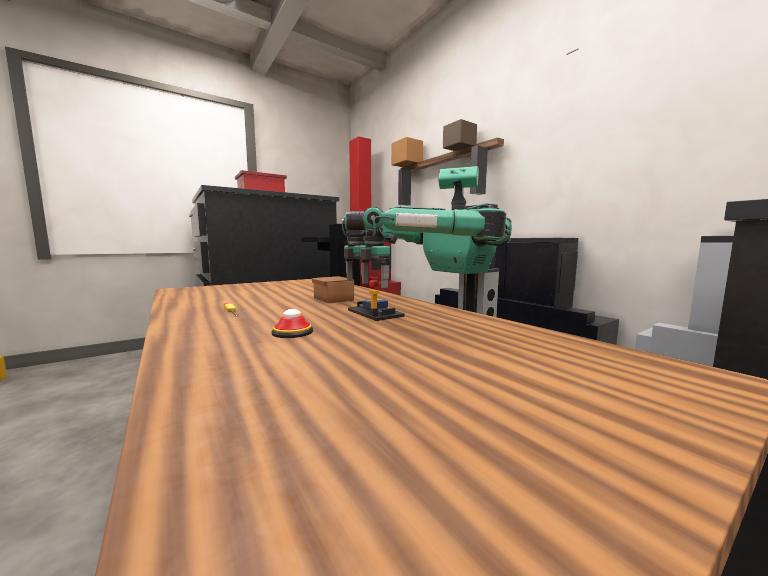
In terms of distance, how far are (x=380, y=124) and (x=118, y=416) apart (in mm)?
3687

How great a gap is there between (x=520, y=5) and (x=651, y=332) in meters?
2.38

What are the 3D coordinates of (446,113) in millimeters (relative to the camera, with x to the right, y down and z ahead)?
(577, -1611, 2910)

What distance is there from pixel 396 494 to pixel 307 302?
3.625ft

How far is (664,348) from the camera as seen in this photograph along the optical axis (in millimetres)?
1520

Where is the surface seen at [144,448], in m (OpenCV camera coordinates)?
(-0.303, 0.203, 0.399)

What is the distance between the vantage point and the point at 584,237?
203.5cm

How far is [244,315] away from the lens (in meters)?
1.12

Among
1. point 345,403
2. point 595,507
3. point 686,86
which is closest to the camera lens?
point 595,507

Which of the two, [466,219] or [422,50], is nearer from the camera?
[466,219]

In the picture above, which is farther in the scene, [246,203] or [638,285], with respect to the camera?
[246,203]

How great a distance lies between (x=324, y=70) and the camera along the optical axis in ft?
12.79

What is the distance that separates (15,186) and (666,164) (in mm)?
4766

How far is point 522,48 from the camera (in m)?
2.27

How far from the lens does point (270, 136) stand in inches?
149.12

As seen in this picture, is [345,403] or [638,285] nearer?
[345,403]

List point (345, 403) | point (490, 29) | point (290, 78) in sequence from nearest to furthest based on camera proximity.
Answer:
1. point (345, 403)
2. point (490, 29)
3. point (290, 78)

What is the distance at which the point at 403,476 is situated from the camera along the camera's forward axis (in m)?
0.35

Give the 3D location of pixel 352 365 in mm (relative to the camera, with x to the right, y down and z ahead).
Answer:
(-67, 164, 669)

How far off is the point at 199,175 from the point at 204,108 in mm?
705

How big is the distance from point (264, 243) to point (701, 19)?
9.956 ft

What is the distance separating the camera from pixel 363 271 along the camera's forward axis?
1.09m

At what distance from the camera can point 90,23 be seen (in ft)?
9.28
